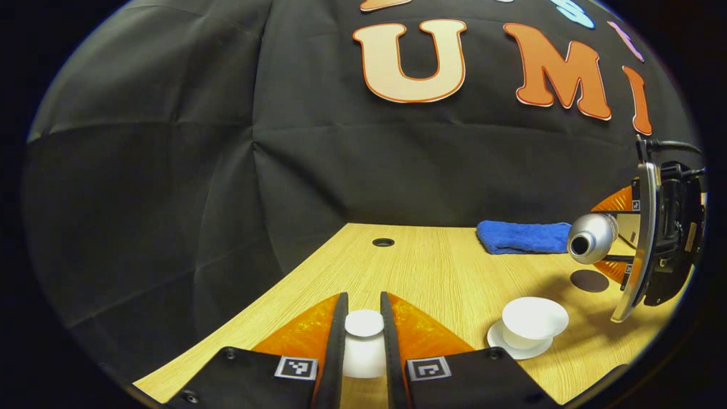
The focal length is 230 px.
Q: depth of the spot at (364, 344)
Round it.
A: 9 centimetres.
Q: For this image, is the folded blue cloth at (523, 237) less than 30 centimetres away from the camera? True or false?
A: False.
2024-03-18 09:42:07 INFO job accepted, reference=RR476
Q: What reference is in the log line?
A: The reference is RR476.
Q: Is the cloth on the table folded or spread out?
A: Folded
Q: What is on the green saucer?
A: The saucer is white, with a white cup on it.
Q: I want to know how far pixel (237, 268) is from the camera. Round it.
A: 52 centimetres.
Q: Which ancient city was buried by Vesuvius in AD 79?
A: Pompeii was buried by the eruption of Vesuvius in AD 79.
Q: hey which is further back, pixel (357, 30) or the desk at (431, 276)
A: Pixel (357, 30).
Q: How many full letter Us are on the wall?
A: There is one full letter U on the wall.
